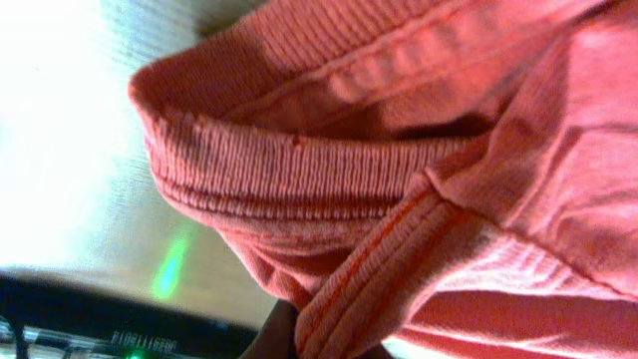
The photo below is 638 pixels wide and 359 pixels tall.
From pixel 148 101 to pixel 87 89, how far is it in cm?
1.8

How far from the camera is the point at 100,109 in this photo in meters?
0.073

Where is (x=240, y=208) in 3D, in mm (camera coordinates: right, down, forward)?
(-18, 7, 75)

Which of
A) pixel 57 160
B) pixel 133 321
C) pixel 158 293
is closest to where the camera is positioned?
pixel 57 160

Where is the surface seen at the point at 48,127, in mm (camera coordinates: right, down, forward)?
(-69, -13, 81)

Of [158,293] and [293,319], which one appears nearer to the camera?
[293,319]

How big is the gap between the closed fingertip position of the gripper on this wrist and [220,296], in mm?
118

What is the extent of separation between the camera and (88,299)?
0.246 m

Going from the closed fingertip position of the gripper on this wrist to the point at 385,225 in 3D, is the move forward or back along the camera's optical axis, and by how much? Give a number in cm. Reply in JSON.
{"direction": "back", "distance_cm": 1.8}

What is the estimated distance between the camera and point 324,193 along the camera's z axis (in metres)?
0.077

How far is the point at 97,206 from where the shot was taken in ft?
0.381

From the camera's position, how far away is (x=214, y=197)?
0.240 feet

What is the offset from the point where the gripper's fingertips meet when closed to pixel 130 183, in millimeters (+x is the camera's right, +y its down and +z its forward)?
(-58, -32, 4)

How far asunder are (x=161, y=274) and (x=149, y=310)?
4.06 inches

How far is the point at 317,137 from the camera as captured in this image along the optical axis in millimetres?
73

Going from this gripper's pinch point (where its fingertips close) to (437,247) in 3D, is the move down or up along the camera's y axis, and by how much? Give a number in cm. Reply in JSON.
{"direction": "up", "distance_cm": 1.8}

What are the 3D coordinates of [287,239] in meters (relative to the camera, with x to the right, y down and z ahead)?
(-0.008, 0.015, 0.081)

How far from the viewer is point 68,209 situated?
0.122 m

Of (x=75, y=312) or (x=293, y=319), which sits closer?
(x=293, y=319)

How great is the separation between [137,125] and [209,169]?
2.2cm

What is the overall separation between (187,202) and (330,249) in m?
0.037

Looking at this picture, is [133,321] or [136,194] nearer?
[136,194]

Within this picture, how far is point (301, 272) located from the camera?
8.5 centimetres

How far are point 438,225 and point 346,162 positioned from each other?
2.6cm

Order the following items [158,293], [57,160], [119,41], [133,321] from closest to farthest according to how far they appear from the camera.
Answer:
[119,41] → [57,160] → [158,293] → [133,321]

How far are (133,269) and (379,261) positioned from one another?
15.4 cm

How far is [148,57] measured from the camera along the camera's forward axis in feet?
0.197
